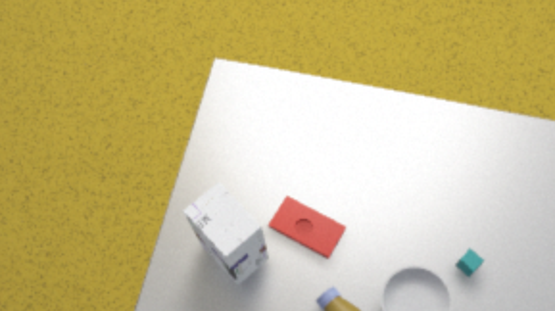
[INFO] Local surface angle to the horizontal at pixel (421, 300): 1 degree
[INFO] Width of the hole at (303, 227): 24 mm
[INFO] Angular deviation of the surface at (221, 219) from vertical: 90 degrees
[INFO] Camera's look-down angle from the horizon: 64 degrees
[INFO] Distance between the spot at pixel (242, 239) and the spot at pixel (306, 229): 149 mm
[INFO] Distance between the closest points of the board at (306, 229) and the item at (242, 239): 28 mm
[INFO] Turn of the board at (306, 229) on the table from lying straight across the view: 31 degrees
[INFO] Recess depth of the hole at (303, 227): 8 mm
